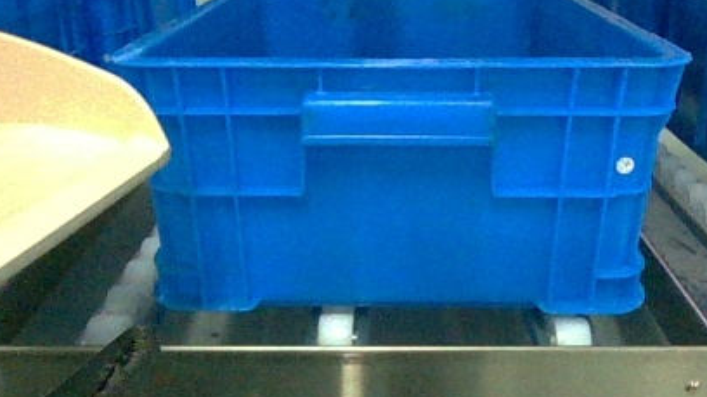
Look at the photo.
The distance between the lens and the blue crate located at column 408, row 141 is 371 mm.
